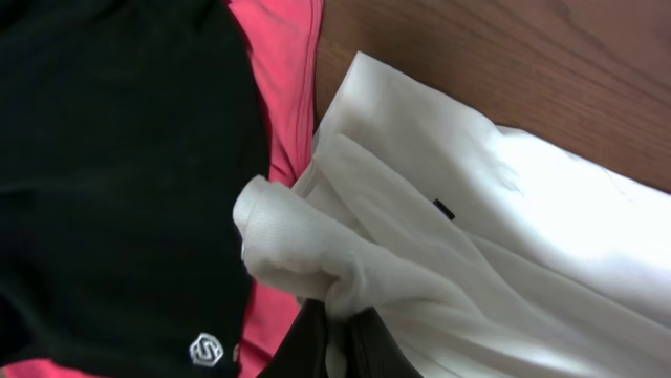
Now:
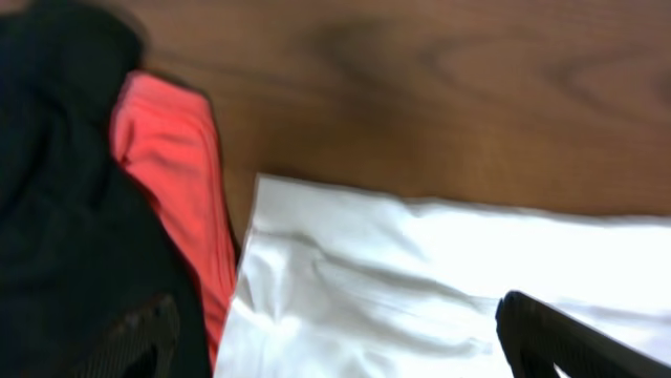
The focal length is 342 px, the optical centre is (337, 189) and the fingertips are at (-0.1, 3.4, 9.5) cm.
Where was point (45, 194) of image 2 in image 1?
[147, 5]
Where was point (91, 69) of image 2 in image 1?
out of view
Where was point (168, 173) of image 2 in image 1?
[269, 22]
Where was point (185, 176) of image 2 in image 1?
[284, 30]
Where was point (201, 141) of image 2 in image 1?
[309, 2]
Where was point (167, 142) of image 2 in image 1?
out of view
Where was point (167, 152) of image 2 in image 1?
[272, 3]
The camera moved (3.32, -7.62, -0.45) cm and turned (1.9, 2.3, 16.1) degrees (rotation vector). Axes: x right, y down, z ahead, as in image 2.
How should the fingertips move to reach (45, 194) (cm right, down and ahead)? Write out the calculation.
In image 1: (147, 5)
Lens distortion: small
Without the rotation = (147, 5) rotated by (-1.9, -2.3, -16.1) degrees = (89, 77)
Shift in y = 77 - 194 = -117 px
Pixels from centre = 77 - 189 = -112 px
Depth = (focal length · move down - pixels from centre · move ahead) / shift = (342 · (-7.62) - (-112) · (-0.45)) / (-117) = (-2606.04 - 50.4) / (-117) = -2656.44 / (-117) = 22.7 cm
Right of the camera ≈ -19.7 cm
Down from the camera ≈ 0.4 cm
Offset = (right, down, depth) - fingertips = (-19.7, 0.4, 22.7) - (-0.1, 3.4, 9.5) = (-19.6, -3.0, 13.2) cm
Would the fingertips close on that exact spot? no
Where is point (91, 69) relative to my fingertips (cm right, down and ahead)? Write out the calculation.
In image 1: out of view, so can't triangulate
Depth ≈ 23.2 cm
Right of the camera ≈ -17.0 cm
Down from the camera ≈ -8.2 cm
Offset = (right, down, depth) - fingertips = (-17.0, -8.2, 23.2) - (-0.1, 3.4, 9.5) = (-16.9, -11.6, 13.7) cm
Would the fingertips close on that exact spot? no
